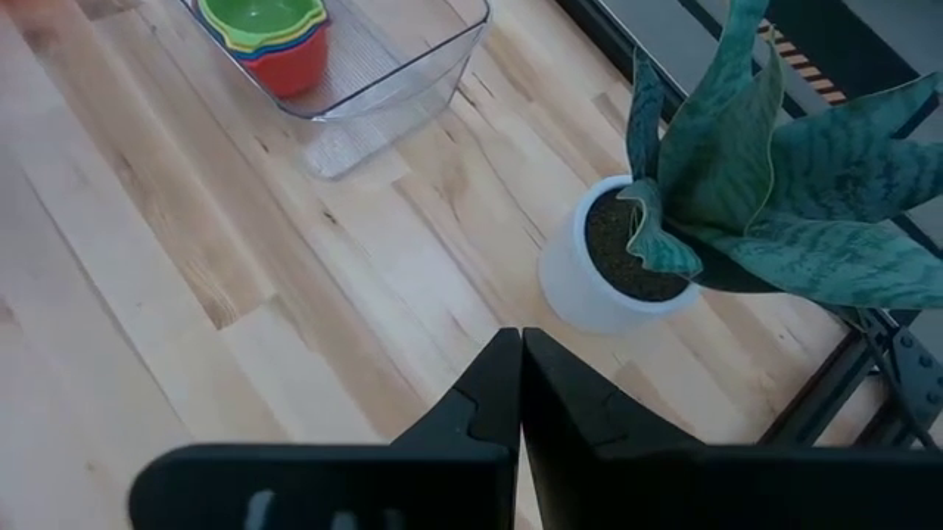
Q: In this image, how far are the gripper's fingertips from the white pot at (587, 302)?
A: 21.5 centimetres.
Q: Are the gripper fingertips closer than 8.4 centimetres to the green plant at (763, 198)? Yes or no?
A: No.
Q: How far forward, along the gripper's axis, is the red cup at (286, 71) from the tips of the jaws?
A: 26.8 centimetres.
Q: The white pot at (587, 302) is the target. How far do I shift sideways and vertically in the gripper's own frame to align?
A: Right: 6.1 centimetres; down: 7.6 centimetres.
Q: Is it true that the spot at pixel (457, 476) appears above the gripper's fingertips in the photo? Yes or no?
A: No.
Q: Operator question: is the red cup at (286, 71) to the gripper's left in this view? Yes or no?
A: Yes.
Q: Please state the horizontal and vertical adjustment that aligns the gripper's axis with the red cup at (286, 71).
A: Left: 14.8 centimetres; up: 6.9 centimetres.
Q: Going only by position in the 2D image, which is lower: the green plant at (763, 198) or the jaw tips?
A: The jaw tips.
